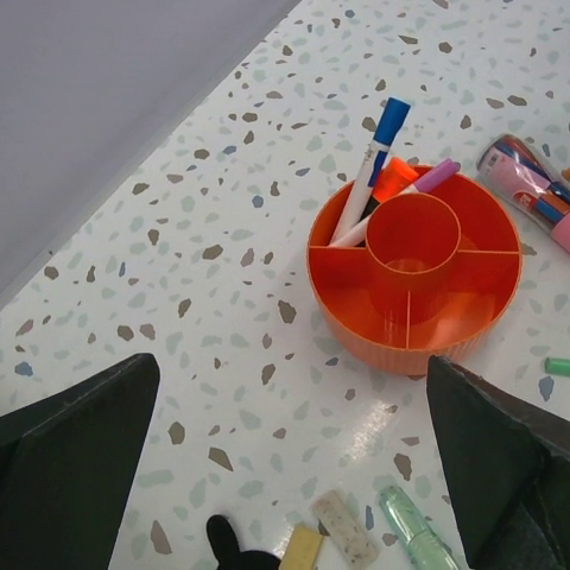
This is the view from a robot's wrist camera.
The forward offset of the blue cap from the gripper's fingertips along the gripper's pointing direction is 9 in.
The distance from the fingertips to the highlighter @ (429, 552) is 10 in.
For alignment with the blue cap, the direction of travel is right.
